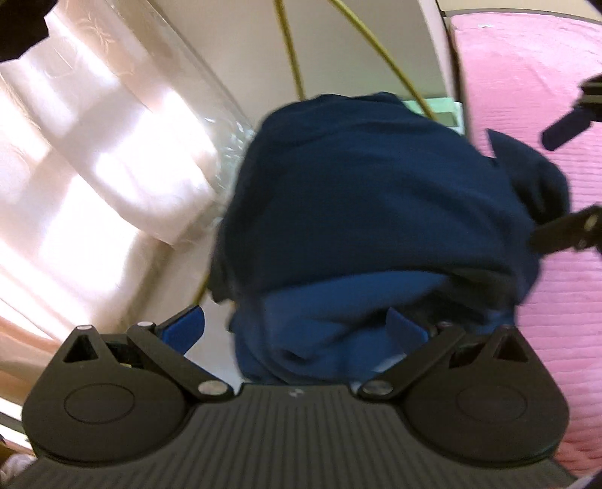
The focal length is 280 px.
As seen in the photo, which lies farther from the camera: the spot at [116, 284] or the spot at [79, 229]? The spot at [116, 284].
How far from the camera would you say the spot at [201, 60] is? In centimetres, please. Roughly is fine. 75 cm.
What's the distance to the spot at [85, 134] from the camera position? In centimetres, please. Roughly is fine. 56 cm.
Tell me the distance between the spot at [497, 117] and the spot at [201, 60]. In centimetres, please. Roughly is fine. 89 cm.
